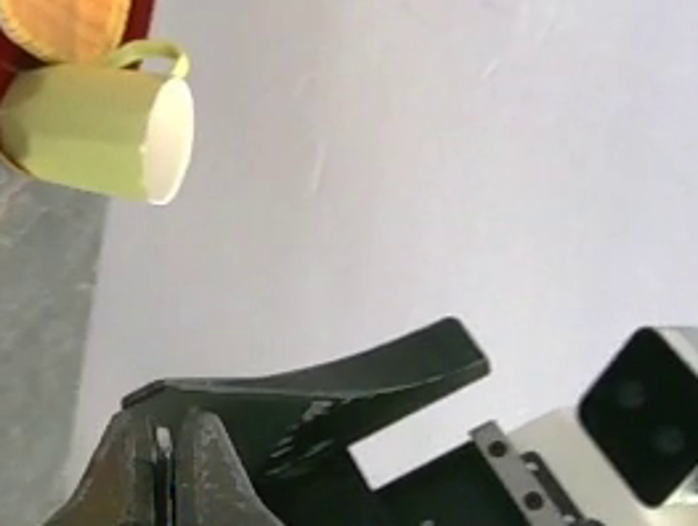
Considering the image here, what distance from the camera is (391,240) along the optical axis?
869 millimetres

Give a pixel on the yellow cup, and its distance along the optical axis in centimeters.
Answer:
(99, 128), 62.9 centimeters

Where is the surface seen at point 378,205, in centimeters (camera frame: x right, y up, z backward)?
(2.1, 4.6, -86.9)

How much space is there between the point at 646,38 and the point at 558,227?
154 mm

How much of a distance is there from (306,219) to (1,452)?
313 mm

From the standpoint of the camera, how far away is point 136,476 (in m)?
0.11

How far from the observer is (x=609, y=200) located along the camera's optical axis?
0.84 metres

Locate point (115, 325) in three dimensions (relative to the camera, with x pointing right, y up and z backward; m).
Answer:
(-0.206, -0.055, -0.901)

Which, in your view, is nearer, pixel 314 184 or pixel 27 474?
pixel 27 474

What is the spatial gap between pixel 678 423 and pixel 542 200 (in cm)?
54.4

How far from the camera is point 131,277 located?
0.90 metres

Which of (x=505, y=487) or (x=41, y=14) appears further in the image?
(x=41, y=14)

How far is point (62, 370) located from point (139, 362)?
0.08m

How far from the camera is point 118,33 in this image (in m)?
0.76

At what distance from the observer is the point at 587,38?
2.754 ft

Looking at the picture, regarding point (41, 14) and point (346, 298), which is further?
point (346, 298)

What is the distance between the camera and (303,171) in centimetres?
87.6

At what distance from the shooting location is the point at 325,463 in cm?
32.3
